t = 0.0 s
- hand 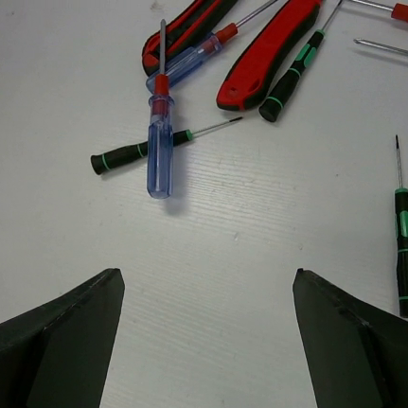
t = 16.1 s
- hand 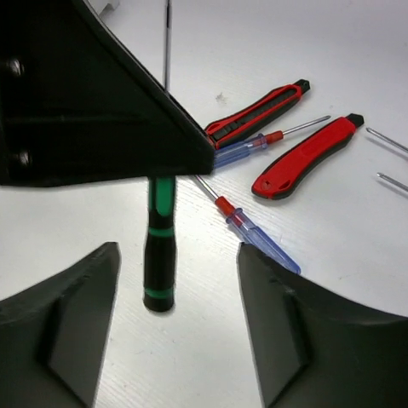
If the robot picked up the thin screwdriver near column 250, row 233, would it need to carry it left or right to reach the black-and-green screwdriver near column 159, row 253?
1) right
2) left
2) left
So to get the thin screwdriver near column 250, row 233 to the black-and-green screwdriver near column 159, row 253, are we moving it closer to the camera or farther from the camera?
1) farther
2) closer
2) closer
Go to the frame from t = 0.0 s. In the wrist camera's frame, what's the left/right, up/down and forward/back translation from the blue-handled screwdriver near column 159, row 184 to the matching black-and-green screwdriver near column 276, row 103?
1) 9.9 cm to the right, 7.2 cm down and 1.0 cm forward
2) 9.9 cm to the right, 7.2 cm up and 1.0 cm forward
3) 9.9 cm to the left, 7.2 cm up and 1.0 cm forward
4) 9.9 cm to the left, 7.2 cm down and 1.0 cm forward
2) 9.9 cm to the right, 7.2 cm up and 1.0 cm forward
